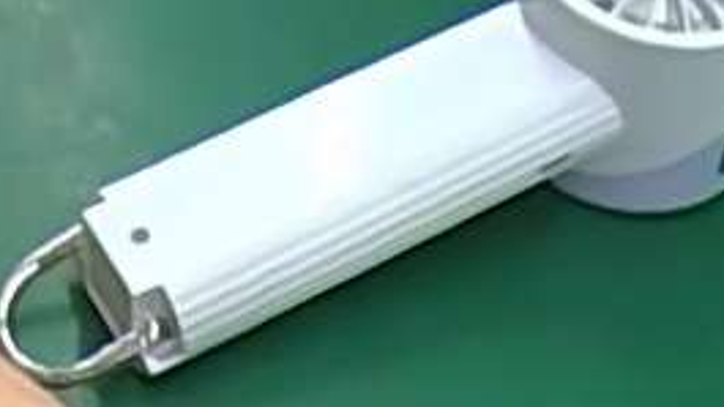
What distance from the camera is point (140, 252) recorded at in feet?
1.02

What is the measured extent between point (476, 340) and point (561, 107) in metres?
0.05

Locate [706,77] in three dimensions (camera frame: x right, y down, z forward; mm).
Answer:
(74, -27, 336)

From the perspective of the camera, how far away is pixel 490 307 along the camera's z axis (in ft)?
1.13

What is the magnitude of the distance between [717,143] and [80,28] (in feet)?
0.52

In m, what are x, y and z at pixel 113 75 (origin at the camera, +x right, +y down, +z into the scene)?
(-0.062, -0.032, 0.377)

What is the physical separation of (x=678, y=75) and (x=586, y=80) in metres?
0.02

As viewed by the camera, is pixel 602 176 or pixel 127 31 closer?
pixel 602 176

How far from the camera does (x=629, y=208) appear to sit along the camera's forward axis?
0.37 metres

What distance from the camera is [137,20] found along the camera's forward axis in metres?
0.40

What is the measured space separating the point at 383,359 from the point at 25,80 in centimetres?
11.6

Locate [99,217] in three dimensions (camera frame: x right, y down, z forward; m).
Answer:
(-0.054, 0.003, 0.312)

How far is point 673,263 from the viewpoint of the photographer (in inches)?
14.21

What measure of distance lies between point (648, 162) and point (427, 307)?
0.06 m

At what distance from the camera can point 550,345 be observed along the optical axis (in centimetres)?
34.3

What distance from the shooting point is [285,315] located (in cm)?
32.5

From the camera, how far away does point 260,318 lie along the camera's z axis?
321mm

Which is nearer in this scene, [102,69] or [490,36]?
[490,36]

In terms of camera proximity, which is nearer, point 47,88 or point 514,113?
point 514,113

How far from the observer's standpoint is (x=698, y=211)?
1.215 ft

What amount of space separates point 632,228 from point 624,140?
0.086 feet
